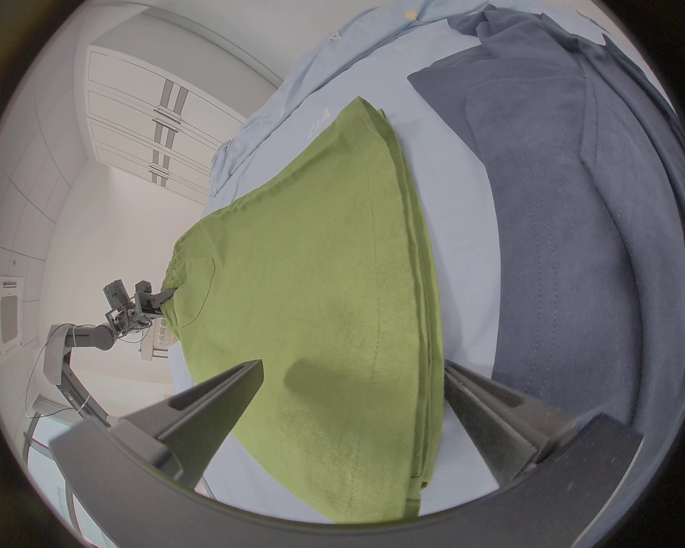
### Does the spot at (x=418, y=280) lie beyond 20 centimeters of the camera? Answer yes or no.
no

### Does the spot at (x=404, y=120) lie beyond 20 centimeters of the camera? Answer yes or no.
no

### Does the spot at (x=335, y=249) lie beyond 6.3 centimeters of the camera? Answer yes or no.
yes

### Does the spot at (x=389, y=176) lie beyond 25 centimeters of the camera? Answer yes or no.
no

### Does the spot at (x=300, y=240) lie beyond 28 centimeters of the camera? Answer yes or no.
no

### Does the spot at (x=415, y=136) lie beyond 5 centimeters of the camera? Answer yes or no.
yes

